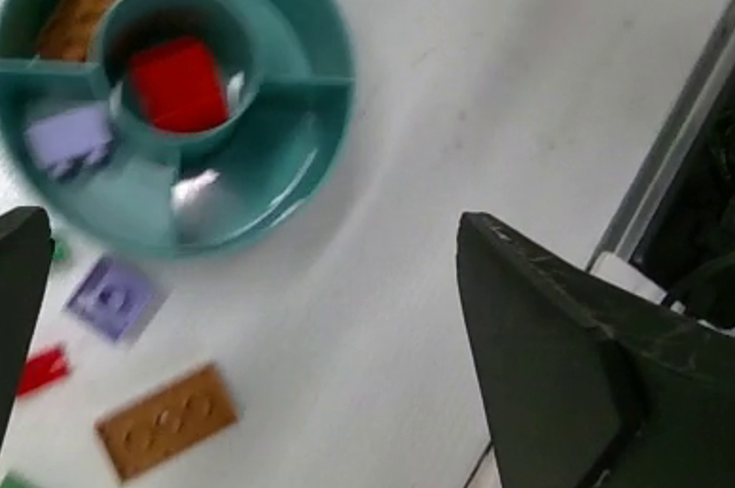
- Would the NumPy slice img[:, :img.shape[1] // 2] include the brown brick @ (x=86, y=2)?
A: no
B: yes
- B
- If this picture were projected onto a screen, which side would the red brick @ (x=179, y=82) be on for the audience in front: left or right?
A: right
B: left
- B
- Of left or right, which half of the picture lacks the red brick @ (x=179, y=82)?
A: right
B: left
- A
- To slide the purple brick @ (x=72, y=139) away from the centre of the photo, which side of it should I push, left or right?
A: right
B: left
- A
